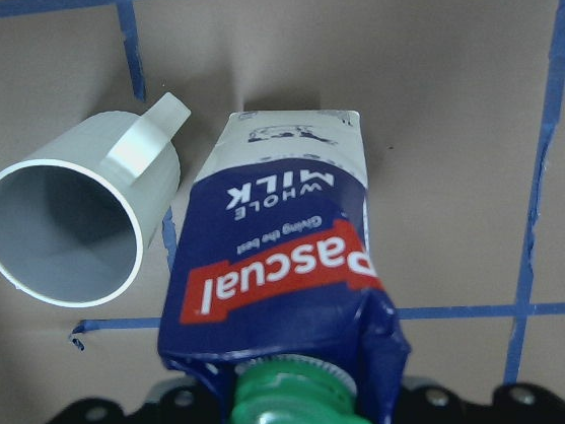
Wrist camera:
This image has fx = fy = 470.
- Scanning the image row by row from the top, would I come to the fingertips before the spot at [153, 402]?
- Yes.
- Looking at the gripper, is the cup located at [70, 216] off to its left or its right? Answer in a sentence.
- Horizontally, the cup located at [70, 216] is offset from the gripper to the left.
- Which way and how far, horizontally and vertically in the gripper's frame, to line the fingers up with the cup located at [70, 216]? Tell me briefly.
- Move 11.7 centimeters left and 2.7 centimeters up.
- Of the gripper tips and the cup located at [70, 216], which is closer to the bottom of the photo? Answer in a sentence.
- The gripper tips are closer to the bottom edge than the cup located at [70, 216].
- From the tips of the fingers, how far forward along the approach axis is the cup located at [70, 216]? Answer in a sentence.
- The remaining forward travel before the fingers are even with the cup located at [70, 216] is 12.8 centimeters.
